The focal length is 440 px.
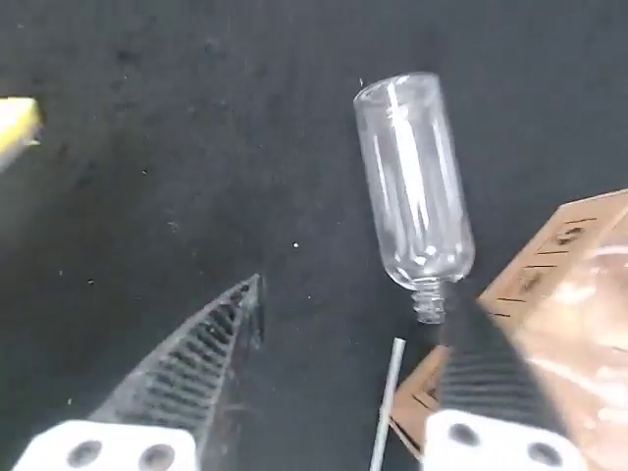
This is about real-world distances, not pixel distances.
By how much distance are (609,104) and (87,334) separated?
0.30 metres

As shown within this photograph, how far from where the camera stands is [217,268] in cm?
21.2

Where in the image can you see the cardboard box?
(559, 313)

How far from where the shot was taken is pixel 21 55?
205 mm

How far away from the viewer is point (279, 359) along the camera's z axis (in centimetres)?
21.4

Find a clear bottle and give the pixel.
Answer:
(411,192)

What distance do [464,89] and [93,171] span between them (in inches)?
7.55

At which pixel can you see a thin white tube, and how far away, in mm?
[385, 402], 217 mm

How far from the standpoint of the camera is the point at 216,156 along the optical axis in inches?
8.51

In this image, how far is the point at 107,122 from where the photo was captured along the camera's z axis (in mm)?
209

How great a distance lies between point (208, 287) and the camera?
21.1 centimetres

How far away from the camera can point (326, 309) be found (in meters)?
0.22

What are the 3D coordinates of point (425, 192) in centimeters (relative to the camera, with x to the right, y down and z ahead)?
(5.4, -1.7, 20.6)

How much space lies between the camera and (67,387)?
0.20 meters

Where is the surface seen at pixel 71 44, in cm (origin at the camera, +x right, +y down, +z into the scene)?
(-11.1, -8.6, 20.8)

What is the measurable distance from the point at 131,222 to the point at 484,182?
180 millimetres

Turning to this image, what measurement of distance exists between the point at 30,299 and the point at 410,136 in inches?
7.32
